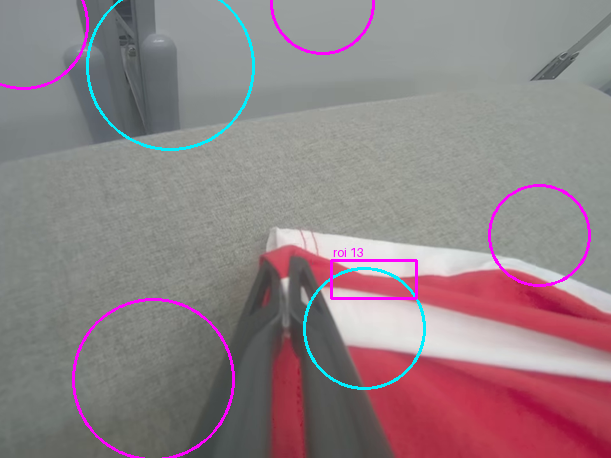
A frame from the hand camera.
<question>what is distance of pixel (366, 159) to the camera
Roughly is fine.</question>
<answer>roughly 177 millimeters</answer>
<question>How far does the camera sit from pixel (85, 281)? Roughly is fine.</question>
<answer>roughly 98 millimeters</answer>
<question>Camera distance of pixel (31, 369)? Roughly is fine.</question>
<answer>roughly 81 millimeters</answer>
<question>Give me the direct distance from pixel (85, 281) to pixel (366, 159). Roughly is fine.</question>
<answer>roughly 144 millimeters</answer>
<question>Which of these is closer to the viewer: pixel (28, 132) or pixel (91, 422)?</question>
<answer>pixel (91, 422)</answer>
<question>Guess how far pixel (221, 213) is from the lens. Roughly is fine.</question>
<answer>roughly 127 millimeters</answer>
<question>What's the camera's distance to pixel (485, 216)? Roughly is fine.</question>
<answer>roughly 186 millimeters</answer>
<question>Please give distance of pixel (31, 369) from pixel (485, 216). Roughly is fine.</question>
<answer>roughly 217 millimeters</answer>
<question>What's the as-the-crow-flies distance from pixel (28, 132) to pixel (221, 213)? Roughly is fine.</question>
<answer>roughly 336 millimeters</answer>
